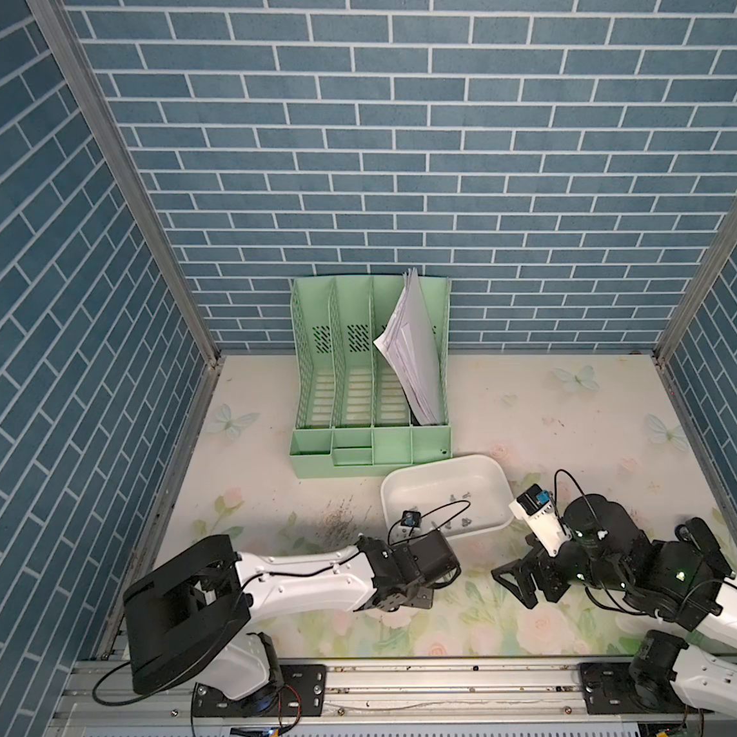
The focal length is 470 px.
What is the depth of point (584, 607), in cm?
83.8
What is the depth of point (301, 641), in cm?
80.3
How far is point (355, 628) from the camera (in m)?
0.81
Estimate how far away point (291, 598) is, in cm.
48.7
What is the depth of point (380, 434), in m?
0.98
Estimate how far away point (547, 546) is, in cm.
64.9
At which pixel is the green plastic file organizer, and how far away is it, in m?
(351, 414), 1.104 m
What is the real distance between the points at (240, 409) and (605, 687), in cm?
90.3
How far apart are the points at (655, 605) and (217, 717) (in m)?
0.67
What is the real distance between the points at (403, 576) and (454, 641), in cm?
24.3
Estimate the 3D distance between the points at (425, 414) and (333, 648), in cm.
46.7
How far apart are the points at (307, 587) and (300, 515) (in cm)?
45.3
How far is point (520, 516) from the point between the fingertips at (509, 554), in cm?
10.4
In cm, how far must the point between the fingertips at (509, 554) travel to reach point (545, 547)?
10.6
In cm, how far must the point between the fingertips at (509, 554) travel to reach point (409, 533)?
16.4
